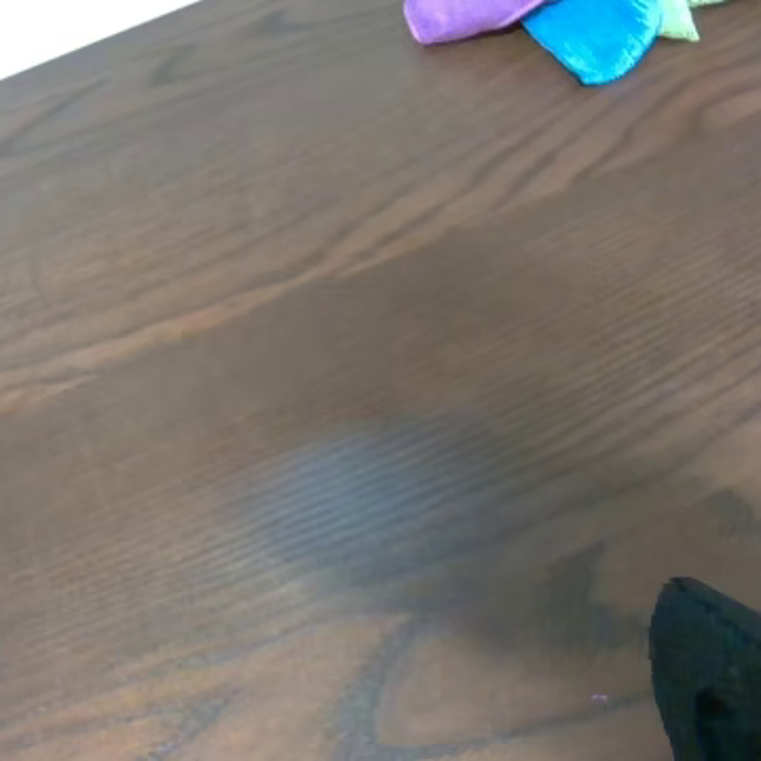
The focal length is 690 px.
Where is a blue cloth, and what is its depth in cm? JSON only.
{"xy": [597, 32], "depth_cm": 42.4}
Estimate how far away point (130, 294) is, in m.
0.403
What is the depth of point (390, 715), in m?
0.254
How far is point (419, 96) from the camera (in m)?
0.451
